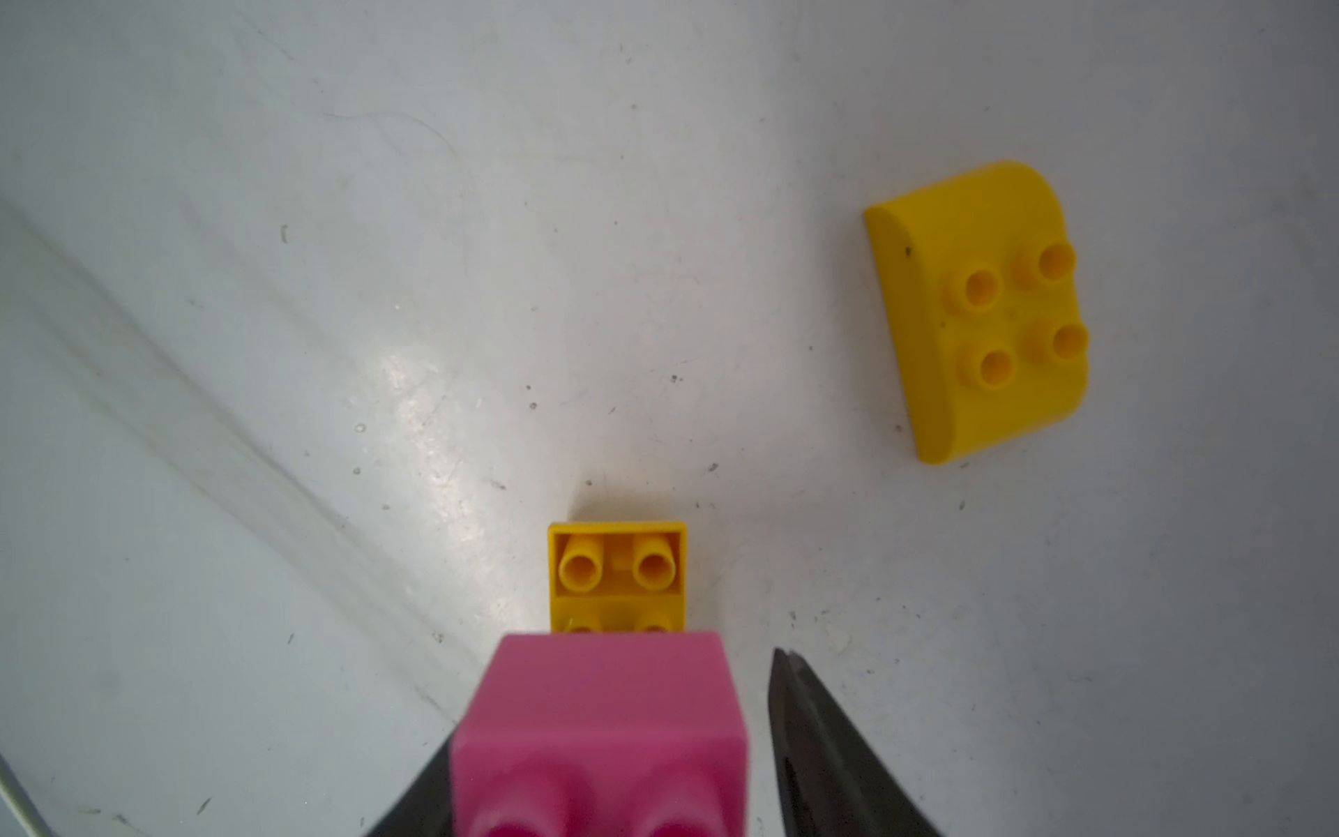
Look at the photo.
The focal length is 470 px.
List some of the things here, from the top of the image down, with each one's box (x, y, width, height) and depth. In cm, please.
- yellow toy block: [865, 163, 224, 301]; 9.9 cm
- yellow toy block: [548, 522, 140, 111]; 10.9 cm

